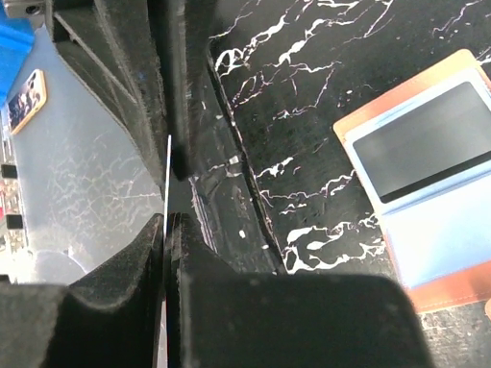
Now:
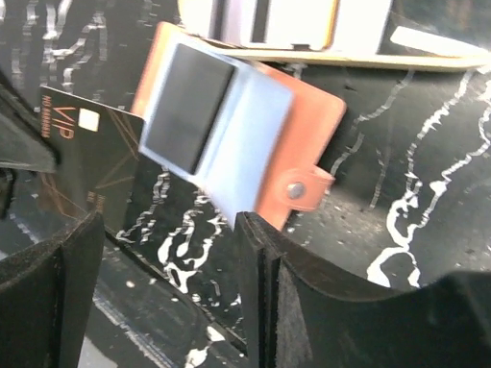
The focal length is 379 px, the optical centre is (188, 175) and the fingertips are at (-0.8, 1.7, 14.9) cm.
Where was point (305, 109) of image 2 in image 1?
out of view
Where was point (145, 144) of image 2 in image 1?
[352, 143]
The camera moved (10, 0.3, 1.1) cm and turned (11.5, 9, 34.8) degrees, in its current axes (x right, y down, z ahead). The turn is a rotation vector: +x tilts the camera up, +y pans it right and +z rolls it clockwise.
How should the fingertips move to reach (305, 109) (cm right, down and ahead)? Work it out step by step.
In image 1: out of view, so can't triangulate
Depth ≈ 21.0 cm
Right of the camera = (x - centre x) * depth / focal length = (305 - 188) * 21.0 / 379 = 6.5 cm
Down from the camera = (y - centre y) * depth / focal length = (109 - 175) * 21.0 / 379 = -3.7 cm
Offset = (right, down, depth) - fingertips = (6.5, -3.7, 21.0) - (-0.8, 1.7, 14.9) = (7.3, -5.4, 6.1) cm
Between the fingers? no
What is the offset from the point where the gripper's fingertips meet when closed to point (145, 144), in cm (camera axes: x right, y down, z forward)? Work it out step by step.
In image 1: (352, 143)
Lens distortion: small
Without the rotation = (352, 143) rotated by (-11.5, -9, -34.8) degrees = (264, 149)
Parallax in x = 264 - 145 = 119 px
Pixels from centre = 264 - 188 = 76 px
Depth = (focal length * move right - pixels from centre * move ahead) / parallax = (379 * 10 - 76 * 1.1) / 119 = (3790 - 83.6) / 119 = 3706.4 / 119 = 31.1 cm
Right of the camera = (x - centre x) * depth / focal length = (145 - 188) * 31.1 / 379 = -3.5 cm
Down from the camera = (y - centre y) * depth / focal length = (144 - 175) * 31.1 / 379 = -2.5 cm
Offset = (right, down, depth) - fingertips = (-3.5, -2.5, 31.1) - (-0.8, 1.7, 14.9) = (-2.7, -4.2, 16.2) cm
Between the fingers? no
